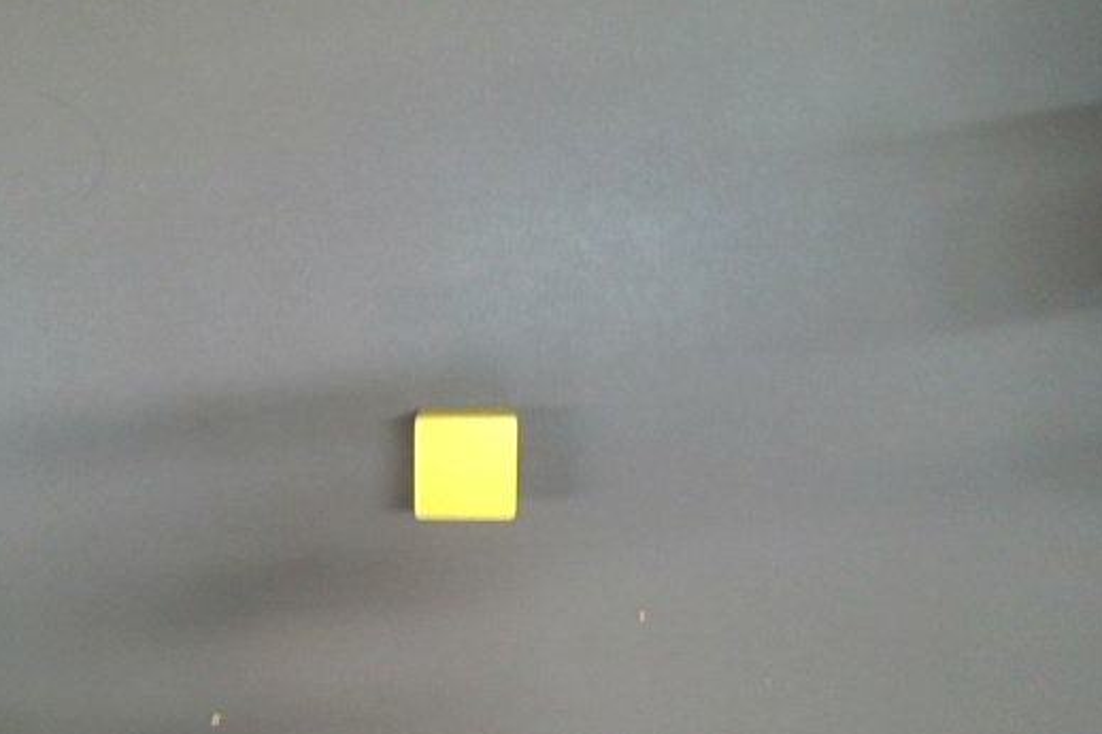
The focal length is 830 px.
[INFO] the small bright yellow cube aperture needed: 1.9 inches
